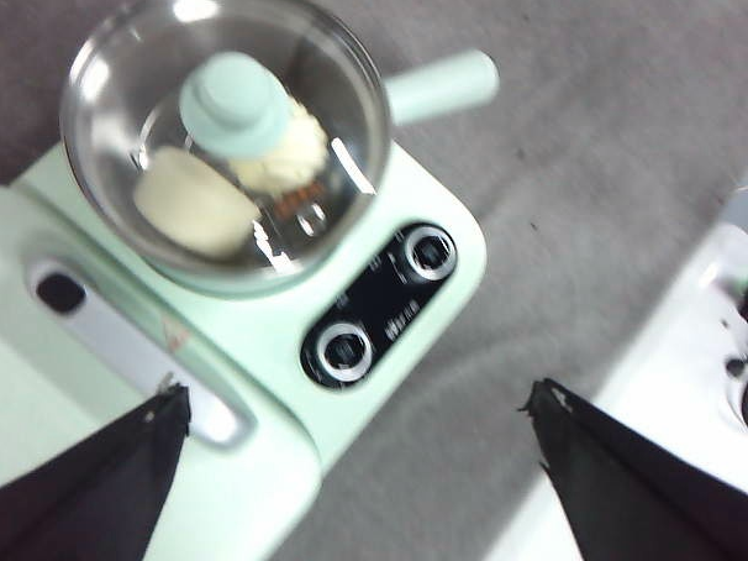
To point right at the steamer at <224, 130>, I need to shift 62 mm to the left and 40 mm up.
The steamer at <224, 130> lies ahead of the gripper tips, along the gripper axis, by 148 mm.
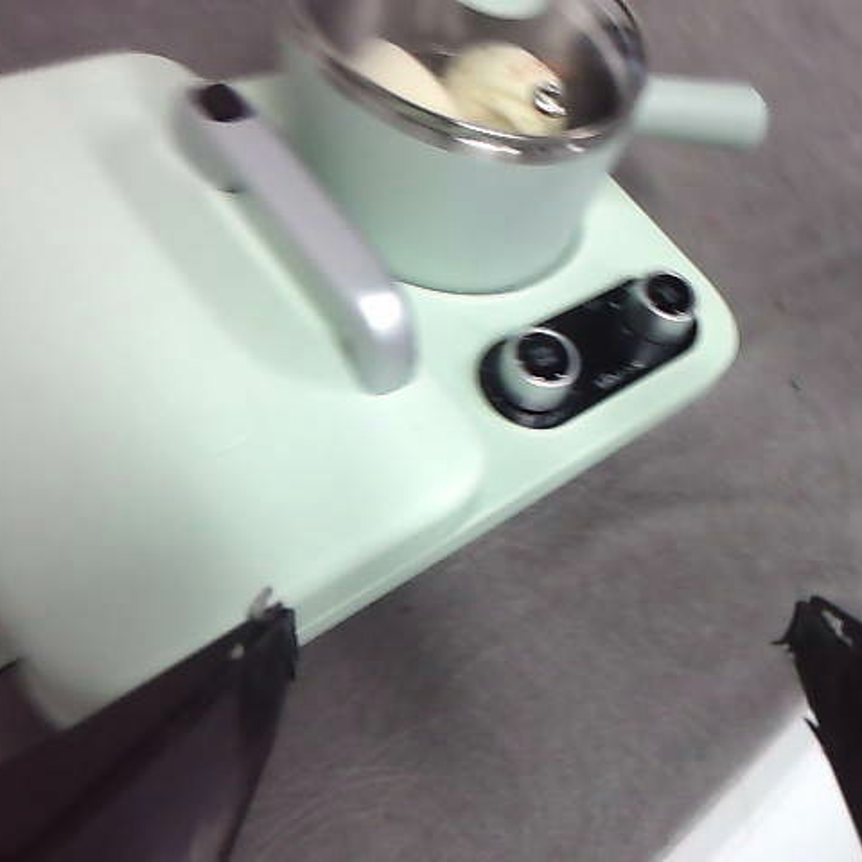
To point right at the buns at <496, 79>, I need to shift 22 mm to the left and 89 mm up.
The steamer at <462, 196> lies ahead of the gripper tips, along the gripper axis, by 237 mm.
